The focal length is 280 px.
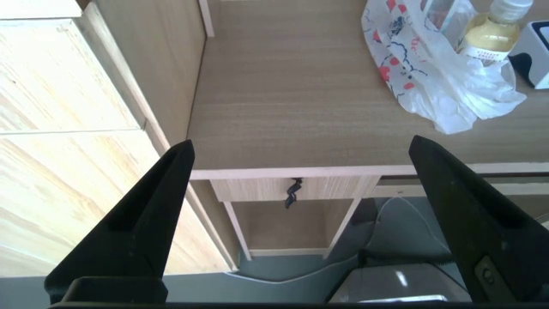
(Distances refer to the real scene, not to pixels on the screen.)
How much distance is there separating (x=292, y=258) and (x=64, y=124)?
0.866 meters

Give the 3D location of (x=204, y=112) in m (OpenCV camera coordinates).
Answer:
(-0.117, -0.081, 0.471)

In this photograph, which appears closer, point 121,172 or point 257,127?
point 121,172

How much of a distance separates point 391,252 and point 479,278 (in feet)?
3.429

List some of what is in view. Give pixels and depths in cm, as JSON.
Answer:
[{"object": "bag", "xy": [446, 81], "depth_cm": 40.3}]

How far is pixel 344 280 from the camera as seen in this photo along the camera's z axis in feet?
3.150

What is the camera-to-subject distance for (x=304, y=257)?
1.016m

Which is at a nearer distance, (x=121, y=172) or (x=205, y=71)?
(x=121, y=172)

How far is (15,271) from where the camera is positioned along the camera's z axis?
2.797 ft

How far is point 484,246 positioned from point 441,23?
50.0 cm

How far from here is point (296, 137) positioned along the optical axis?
440 mm

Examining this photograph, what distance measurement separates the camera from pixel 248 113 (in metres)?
0.468

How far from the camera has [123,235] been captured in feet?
0.264

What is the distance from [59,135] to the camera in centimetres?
30.7

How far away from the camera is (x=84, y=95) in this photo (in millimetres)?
261

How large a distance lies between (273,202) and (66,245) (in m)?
0.600

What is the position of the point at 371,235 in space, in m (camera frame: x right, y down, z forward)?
(0.358, 0.280, 1.059)

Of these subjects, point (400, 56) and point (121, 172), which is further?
point (400, 56)
